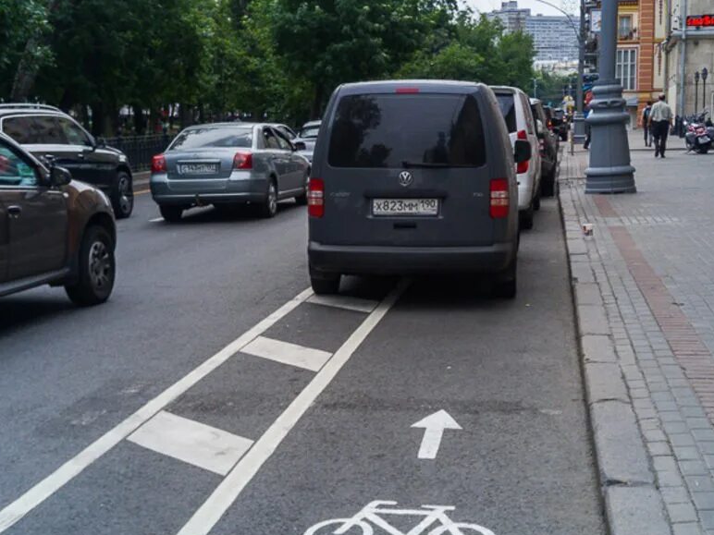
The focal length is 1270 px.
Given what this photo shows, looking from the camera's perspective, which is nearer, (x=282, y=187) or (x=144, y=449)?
(x=144, y=449)

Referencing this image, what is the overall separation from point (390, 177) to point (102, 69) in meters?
25.2

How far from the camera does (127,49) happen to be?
108 ft

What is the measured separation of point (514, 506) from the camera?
222 inches

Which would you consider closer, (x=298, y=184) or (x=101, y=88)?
(x=298, y=184)

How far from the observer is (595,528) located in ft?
17.6

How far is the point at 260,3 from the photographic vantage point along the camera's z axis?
166ft

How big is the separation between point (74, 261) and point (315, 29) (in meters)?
38.0

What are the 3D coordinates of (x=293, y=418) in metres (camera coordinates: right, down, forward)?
(-0.36, 0.85, 7.22)

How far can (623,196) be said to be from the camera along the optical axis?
71.2 feet

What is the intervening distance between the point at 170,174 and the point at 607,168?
7.76 metres

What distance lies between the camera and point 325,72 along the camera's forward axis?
47982 millimetres

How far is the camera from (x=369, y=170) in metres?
10.8

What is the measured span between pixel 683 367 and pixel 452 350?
71.7 inches

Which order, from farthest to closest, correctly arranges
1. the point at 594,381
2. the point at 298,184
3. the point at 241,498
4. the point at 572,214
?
the point at 298,184 → the point at 572,214 → the point at 594,381 → the point at 241,498

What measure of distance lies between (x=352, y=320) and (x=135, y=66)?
86.1ft

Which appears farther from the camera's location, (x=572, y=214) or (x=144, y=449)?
(x=572, y=214)

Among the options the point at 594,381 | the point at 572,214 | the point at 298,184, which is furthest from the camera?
the point at 298,184

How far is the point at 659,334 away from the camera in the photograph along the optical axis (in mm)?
8960

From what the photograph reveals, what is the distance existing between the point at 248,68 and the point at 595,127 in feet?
92.3

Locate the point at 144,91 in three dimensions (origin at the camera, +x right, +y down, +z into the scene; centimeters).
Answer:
(-617, -511, 3700)

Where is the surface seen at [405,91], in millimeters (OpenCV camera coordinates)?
(414, -1509, 10886)

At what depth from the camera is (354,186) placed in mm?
10781
